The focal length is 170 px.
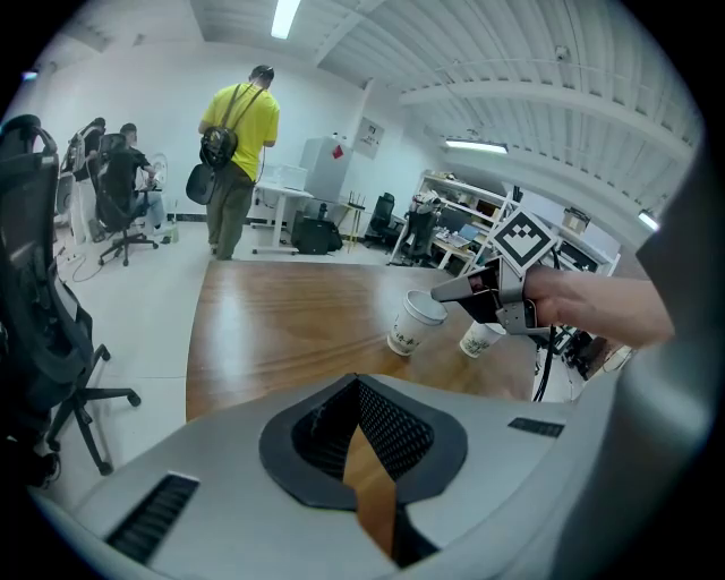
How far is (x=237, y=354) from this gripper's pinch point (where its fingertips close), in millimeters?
192

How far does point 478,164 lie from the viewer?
112.71 inches

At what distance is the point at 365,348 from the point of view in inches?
10.98

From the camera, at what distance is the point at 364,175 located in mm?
2748

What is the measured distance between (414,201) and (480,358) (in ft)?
7.38

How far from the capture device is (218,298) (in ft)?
0.82

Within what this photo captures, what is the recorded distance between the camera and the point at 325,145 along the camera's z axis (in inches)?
71.86

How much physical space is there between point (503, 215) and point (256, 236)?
401.8 centimetres

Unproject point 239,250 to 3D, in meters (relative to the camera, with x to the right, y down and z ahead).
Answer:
(-1.359, -0.391, 1.701)

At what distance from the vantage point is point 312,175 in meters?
1.98

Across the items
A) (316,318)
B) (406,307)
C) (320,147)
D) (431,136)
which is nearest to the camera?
(406,307)

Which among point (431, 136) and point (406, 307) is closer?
point (406, 307)

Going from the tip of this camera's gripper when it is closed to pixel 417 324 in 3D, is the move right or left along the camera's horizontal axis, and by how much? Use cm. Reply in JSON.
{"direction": "right", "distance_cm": 8.0}

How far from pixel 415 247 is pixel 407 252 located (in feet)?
0.45

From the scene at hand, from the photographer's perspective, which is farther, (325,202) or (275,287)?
(325,202)

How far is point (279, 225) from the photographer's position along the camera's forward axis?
1761 mm

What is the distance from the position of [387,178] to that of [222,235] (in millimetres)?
3061

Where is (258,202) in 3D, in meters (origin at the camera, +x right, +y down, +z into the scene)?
(-1.546, -1.285, 2.273)

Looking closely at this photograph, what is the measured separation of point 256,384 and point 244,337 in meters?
0.08

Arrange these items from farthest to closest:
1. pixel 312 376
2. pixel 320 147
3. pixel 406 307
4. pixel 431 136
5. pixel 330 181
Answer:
pixel 431 136, pixel 330 181, pixel 320 147, pixel 406 307, pixel 312 376

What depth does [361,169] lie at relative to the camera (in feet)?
8.71

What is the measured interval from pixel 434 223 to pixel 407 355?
89.06 inches

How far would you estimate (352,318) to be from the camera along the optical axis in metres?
0.33

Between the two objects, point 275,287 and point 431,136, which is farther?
point 431,136

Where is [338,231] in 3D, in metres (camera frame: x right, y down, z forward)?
(-0.322, -0.833, 2.576)

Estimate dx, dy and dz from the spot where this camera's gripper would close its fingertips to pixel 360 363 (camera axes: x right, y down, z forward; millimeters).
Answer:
(-5, 67, 140)

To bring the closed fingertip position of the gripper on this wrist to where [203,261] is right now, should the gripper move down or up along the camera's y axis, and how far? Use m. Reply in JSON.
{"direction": "up", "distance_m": 0.289}
